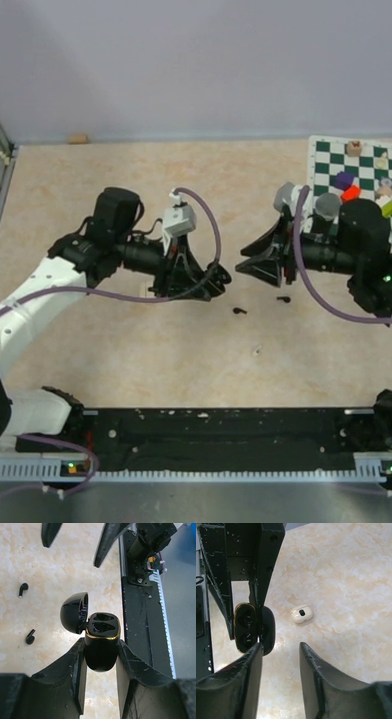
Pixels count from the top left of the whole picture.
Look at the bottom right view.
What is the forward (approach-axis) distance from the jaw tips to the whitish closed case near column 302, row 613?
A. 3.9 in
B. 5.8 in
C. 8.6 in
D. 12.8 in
C
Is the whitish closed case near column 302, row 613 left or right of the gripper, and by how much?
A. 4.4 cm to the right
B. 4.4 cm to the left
A
